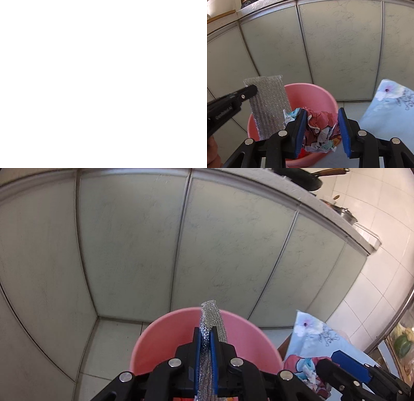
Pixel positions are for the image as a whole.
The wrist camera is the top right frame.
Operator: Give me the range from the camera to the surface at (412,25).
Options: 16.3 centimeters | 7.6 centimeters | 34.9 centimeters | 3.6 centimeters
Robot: 34.9 centimeters
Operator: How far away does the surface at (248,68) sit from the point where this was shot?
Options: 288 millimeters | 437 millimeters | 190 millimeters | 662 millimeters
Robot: 662 millimeters
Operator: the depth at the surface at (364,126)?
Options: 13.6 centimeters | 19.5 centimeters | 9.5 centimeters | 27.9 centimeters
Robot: 19.5 centimeters
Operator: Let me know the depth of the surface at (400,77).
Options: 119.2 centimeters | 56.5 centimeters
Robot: 56.5 centimeters
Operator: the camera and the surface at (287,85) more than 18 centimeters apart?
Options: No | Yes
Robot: Yes
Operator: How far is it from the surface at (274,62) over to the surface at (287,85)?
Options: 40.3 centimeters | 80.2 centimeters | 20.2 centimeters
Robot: 40.3 centimeters
